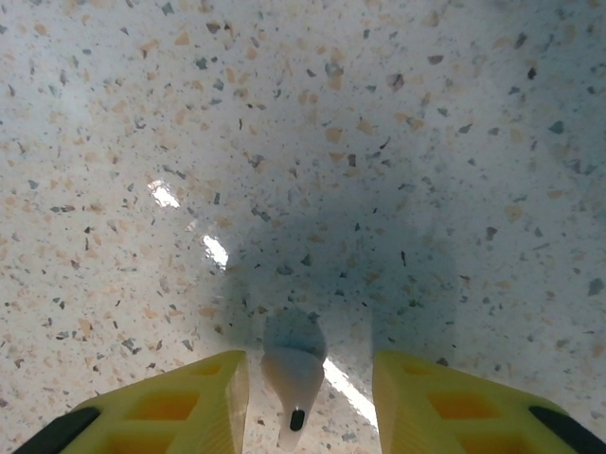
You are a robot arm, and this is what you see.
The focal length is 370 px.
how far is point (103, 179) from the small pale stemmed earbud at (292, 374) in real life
Around 2.8 in.

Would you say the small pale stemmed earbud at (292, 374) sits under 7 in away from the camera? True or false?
true

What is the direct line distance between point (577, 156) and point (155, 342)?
Somewhere around 4.6 in.

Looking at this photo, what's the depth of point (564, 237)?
Depth: 3.3 in.

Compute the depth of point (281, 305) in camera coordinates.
Close to 3.8 in.

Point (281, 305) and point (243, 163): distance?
The distance is about 1.5 in.

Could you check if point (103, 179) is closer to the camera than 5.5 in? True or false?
true

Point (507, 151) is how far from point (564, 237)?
About 1.0 in apart.

